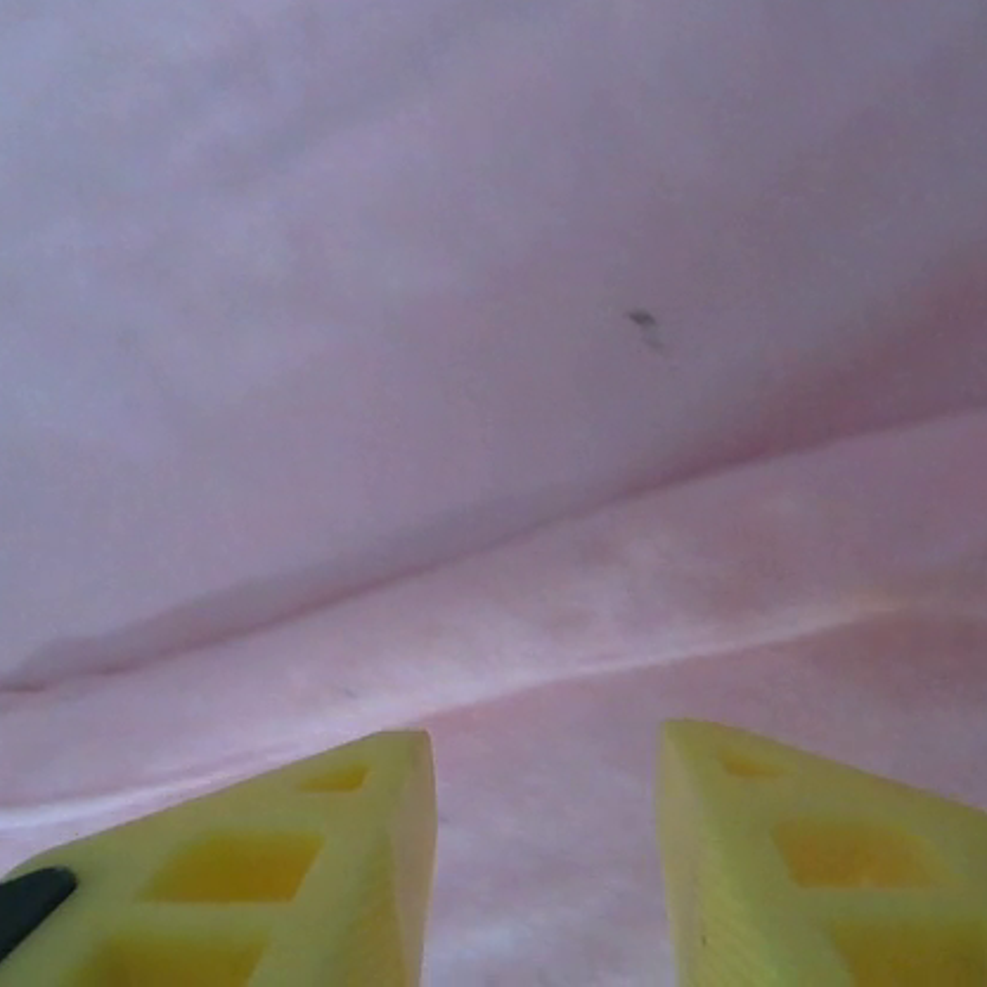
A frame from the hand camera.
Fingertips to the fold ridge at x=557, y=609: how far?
0.039 m.

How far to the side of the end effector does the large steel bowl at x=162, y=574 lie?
No large steel bowl in this image.

